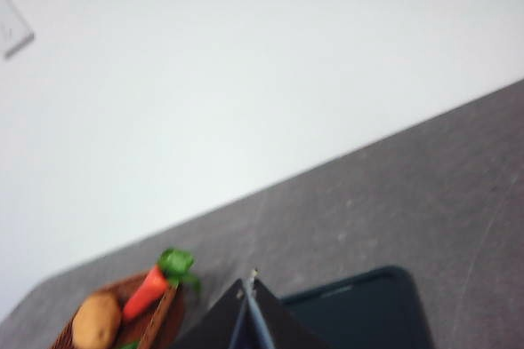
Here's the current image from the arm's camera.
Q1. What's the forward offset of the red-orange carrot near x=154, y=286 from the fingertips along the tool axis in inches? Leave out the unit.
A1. 13.9

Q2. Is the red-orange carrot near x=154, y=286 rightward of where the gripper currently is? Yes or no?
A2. No.

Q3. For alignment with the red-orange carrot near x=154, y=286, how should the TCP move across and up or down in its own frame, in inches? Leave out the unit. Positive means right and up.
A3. [-4.9, -8.5]

